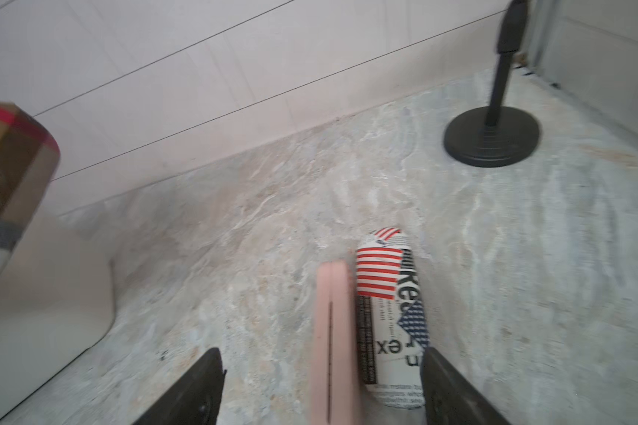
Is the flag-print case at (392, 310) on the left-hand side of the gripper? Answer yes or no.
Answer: no
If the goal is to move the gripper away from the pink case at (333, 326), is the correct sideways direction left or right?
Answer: left
